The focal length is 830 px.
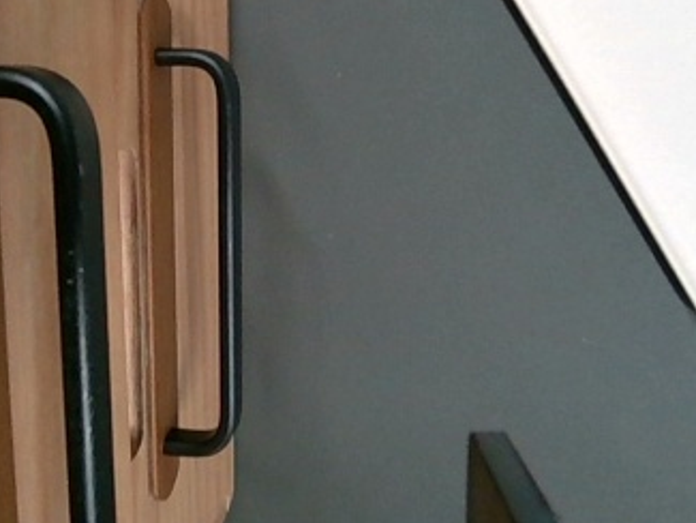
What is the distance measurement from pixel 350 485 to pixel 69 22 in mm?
341

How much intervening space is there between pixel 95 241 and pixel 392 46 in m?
0.284

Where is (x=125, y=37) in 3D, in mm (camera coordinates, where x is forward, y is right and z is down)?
(287, -81, -81)

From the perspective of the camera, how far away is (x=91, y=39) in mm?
256

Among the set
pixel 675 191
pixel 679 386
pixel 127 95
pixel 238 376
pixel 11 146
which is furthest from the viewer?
pixel 679 386

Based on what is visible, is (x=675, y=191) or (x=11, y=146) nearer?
(x=11, y=146)

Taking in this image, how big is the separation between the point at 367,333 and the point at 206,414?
0.108 m

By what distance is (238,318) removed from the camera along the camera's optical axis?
340 millimetres

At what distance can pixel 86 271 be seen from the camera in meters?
0.181

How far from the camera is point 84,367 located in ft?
0.618

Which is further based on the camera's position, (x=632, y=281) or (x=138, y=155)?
(x=632, y=281)

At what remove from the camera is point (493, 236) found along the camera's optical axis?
452 mm

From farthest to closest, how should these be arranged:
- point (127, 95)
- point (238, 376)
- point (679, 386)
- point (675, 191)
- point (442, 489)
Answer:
1. point (442, 489)
2. point (679, 386)
3. point (675, 191)
4. point (238, 376)
5. point (127, 95)

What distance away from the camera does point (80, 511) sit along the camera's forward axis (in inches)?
7.78

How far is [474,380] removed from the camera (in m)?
0.475

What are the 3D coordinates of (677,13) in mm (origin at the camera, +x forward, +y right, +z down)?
(411, 162, -123)

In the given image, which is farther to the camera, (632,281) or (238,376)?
(632,281)

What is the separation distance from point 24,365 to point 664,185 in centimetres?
33.7

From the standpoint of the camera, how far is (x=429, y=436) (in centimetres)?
48.7

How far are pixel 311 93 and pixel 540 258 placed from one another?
151 millimetres

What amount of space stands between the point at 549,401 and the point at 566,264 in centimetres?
7.8

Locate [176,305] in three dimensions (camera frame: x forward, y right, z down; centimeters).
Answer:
(35.0, -7.3, 1.8)

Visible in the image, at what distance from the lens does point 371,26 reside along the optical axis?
430 mm
